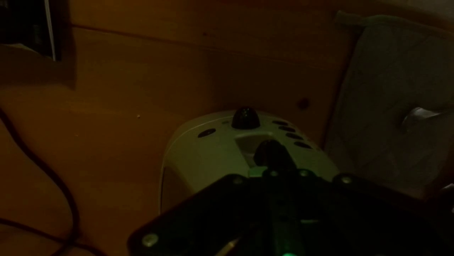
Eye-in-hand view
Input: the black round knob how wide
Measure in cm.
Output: Somewhere near 2.4 cm.
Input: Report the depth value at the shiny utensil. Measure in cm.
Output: Around 34.5 cm.
